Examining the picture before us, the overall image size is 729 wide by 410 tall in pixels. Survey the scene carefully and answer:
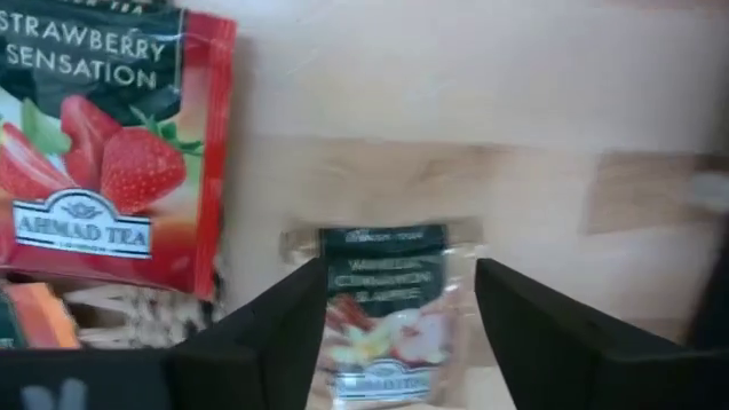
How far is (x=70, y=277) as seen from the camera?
4.22 inches

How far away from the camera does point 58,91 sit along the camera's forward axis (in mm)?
92

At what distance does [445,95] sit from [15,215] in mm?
122

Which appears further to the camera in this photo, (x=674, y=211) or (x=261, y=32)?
(x=674, y=211)

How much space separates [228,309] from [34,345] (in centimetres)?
5.5

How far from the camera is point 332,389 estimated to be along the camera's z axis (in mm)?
127

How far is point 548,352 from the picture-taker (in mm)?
70

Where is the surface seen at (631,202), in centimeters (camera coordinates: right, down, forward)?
(8.9, -0.1, 12.2)

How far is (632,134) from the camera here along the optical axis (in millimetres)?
117

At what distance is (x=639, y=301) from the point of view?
13.3cm

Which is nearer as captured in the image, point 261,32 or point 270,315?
point 270,315

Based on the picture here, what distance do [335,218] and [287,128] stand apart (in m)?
0.03

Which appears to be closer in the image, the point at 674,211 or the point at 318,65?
the point at 318,65

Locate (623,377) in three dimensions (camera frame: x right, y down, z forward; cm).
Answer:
(3.7, 2.5, 5.3)

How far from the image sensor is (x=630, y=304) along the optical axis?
13.3 centimetres

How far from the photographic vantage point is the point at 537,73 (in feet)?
0.36

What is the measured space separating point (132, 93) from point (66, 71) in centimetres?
1.5
